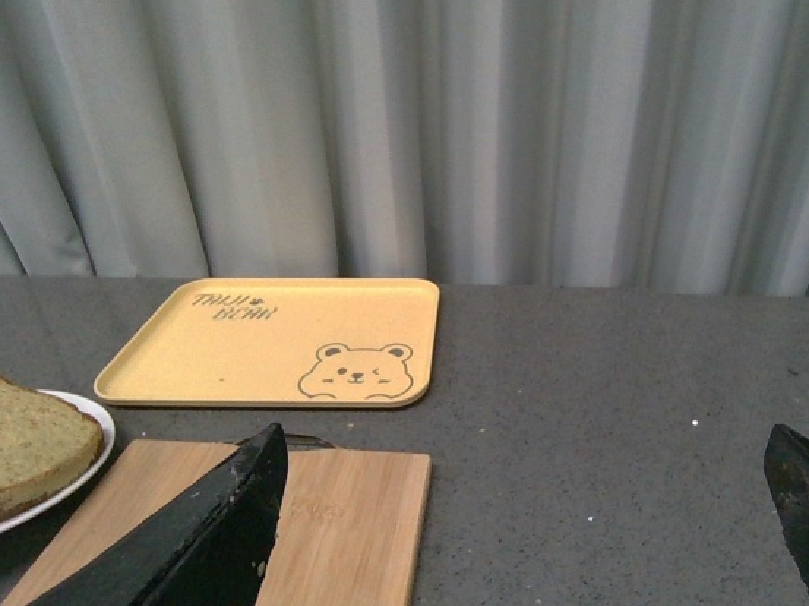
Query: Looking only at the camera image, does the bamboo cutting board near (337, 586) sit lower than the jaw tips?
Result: Yes.
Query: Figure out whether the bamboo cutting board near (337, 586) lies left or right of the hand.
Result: Left.
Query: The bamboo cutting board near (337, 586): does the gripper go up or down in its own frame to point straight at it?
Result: Down.
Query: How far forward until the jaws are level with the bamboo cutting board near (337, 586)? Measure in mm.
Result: 144mm.
